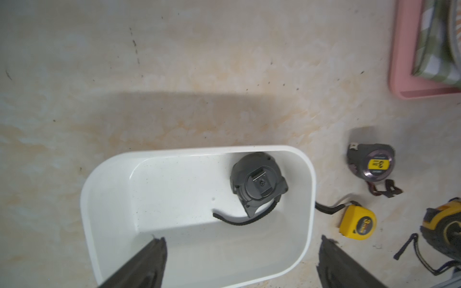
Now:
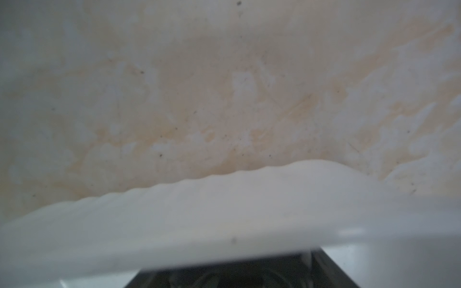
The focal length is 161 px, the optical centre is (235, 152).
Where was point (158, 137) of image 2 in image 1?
[206, 129]
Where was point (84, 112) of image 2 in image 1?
[177, 113]
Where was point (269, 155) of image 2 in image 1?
[248, 144]
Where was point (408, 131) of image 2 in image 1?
[294, 142]
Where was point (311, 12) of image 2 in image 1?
[266, 98]
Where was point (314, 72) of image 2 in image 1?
[266, 116]
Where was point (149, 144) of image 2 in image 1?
[202, 131]
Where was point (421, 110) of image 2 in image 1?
[297, 135]
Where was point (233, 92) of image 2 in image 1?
[239, 117]
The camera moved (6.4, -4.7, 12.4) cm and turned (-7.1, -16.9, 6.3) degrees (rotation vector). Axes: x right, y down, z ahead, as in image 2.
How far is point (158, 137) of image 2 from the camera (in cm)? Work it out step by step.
In image 1: (206, 129)
Lens distortion: small
Corrected for the turn = (206, 129) rotated by (7.1, 16.9, -6.3) degrees = (250, 109)
Disparity in x = 250 − 158 = 92 px
Pixels from centre = 250 − 235 = 15 px
Depth = (focal length × move right − pixels from centre × move ahead) / disparity = (161 × 6.4 − 15 × 12.4) / 92 = (1030.4 − 186) / 92 = 844.4 / 92 = 9.2 cm
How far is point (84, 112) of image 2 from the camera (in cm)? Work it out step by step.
In image 1: (177, 113)
Lens distortion: small
Corrected for the turn = (177, 113) rotated by (7.1, 16.9, -6.3) degrees = (221, 98)
Disparity in x = 221 − 84 = 137 px
Pixels from centre = 221 − 235 = -14 px
Depth = (focal length × move right − pixels from centre × move ahead) / disparity = (161 × 6.4 − (-14) × 12.4) / 137 = (1030.4 − (-173.6)) / 137 = 1204 / 137 = 8.8 cm
